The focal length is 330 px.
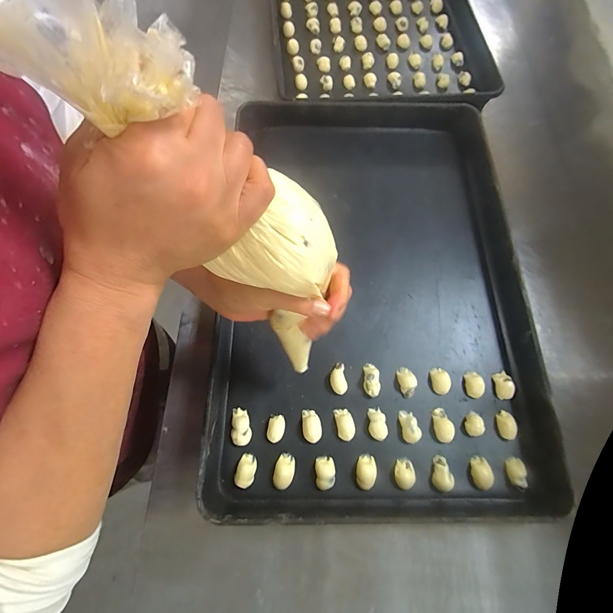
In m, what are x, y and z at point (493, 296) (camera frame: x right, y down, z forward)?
(0.254, -0.014, 0.453)

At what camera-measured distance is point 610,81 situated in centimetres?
58.1

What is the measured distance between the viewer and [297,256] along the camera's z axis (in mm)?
221

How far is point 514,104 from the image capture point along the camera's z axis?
1.928ft

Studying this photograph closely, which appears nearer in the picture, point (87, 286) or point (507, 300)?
point (87, 286)

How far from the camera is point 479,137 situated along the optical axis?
0.51 meters

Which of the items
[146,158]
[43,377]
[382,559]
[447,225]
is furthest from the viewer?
[447,225]

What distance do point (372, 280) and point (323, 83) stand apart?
15.70 inches

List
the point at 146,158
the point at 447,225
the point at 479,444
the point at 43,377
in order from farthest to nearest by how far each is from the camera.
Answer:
the point at 447,225 > the point at 479,444 > the point at 43,377 > the point at 146,158

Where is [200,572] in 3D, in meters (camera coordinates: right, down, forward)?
(-0.111, 0.279, 0.349)

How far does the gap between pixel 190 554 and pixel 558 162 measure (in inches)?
29.36

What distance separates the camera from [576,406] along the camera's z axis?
412mm

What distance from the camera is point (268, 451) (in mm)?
387

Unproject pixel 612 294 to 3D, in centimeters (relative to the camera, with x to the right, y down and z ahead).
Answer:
(41.6, -1.6, 45.3)

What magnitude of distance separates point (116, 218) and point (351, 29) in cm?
73.3

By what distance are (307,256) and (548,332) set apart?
0.39m

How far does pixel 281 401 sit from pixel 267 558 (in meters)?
0.16

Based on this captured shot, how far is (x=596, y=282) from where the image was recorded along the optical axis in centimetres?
45.8

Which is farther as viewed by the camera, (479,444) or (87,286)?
(479,444)

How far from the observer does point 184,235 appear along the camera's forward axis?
184 mm

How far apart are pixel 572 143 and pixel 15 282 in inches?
29.25

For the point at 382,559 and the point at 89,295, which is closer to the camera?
the point at 89,295

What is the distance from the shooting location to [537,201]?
513mm
